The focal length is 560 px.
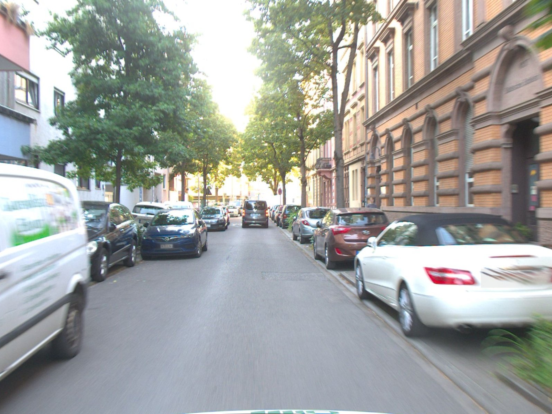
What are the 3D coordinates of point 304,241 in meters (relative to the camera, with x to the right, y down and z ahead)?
(1.21, 1.38, 23.51)

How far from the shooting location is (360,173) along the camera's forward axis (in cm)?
3523

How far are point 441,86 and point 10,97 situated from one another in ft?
48.9

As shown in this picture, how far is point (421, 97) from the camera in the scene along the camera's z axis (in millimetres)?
22131

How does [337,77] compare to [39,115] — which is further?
[39,115]

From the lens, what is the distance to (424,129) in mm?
21787

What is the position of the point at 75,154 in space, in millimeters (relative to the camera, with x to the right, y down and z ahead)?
(-6158, -1557, 17016)

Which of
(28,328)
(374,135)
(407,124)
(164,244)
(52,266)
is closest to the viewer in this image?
(28,328)

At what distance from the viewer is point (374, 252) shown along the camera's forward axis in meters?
8.54

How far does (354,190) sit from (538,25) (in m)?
33.2

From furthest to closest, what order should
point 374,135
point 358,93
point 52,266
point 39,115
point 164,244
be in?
point 358,93, point 374,135, point 39,115, point 164,244, point 52,266

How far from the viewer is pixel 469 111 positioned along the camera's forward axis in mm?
18168

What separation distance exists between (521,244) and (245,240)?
66.0ft

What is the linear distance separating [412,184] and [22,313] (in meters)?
22.1

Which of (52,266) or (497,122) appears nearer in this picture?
(52,266)

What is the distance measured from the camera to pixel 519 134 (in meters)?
15.0

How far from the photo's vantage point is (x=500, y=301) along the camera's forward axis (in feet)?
18.8

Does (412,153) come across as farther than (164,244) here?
Yes

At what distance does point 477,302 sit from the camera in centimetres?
574

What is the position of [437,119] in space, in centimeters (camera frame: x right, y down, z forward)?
(581, -299, 2015)

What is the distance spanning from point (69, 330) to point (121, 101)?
13.1 metres

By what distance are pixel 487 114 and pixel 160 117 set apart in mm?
9246

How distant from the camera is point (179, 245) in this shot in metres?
16.4
